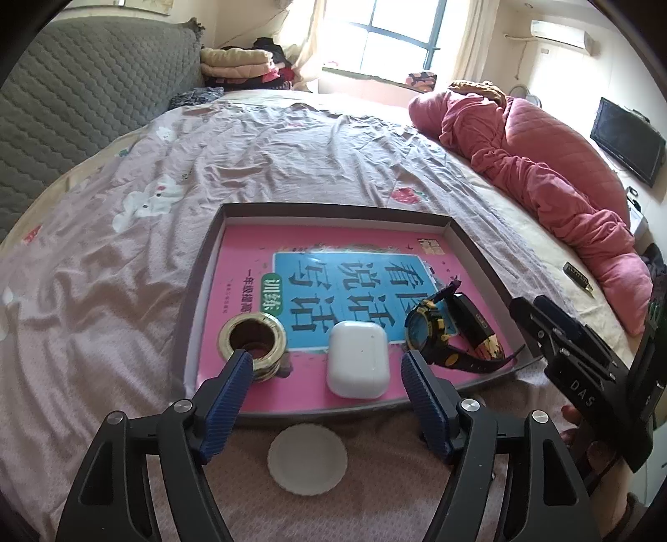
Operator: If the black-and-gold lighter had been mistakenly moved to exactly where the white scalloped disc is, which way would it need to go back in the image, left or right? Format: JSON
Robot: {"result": "right"}
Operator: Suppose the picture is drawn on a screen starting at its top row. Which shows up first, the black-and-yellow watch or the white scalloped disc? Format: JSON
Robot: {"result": "the black-and-yellow watch"}
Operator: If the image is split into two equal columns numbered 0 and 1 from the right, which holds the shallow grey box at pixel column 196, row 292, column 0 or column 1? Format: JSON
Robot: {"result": "column 1"}
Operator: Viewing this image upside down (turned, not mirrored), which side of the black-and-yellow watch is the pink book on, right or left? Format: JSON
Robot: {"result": "right"}
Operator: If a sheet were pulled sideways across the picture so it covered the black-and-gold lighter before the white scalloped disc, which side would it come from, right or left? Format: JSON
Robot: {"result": "right"}
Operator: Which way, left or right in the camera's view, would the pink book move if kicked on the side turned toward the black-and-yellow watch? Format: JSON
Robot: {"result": "left"}
